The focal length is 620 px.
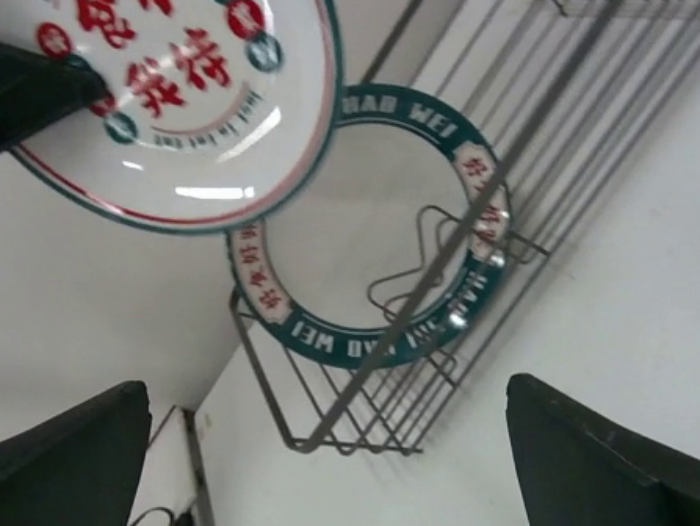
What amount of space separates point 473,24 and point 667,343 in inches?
18.19

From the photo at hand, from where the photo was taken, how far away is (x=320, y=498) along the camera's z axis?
1.714 ft

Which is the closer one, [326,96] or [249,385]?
[326,96]

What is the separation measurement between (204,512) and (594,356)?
0.486 m

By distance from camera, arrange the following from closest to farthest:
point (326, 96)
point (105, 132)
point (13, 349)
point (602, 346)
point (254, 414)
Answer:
point (326, 96), point (105, 132), point (602, 346), point (254, 414), point (13, 349)

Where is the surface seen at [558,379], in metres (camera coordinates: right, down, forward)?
(0.131, 0.074, 0.385)

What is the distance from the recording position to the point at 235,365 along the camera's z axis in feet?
2.589

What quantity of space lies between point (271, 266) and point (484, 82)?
0.308m

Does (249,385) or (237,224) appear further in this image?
(249,385)

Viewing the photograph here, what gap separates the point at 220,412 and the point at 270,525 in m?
0.223

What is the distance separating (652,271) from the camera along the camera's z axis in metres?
0.368

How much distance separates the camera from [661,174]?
15.56 inches

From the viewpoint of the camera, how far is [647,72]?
0.444 meters

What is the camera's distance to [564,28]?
547 millimetres

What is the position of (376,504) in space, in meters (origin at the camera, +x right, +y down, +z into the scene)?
(0.020, 0.186, 0.463)

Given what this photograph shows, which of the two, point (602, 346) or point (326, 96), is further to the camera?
point (602, 346)

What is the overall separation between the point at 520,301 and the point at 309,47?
9.80 inches

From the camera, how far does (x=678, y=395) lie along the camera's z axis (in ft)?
1.048

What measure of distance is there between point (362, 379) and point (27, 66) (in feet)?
0.780

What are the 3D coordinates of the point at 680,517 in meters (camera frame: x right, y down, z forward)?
(0.038, 0.029, 0.069)

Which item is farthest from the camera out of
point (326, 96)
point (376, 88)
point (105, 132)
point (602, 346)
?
point (376, 88)

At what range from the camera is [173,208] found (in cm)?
33.5

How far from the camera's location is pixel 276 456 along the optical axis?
61.0cm
